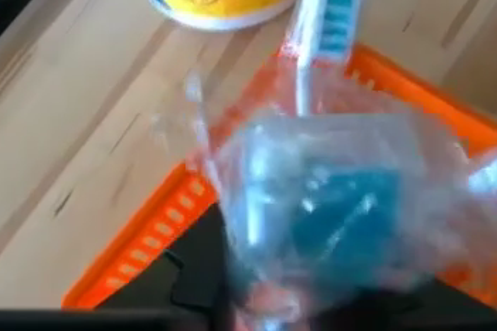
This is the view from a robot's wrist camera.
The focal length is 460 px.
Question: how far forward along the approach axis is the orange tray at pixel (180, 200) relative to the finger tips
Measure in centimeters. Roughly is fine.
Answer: about 6 centimeters

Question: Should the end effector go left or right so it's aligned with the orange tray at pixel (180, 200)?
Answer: left

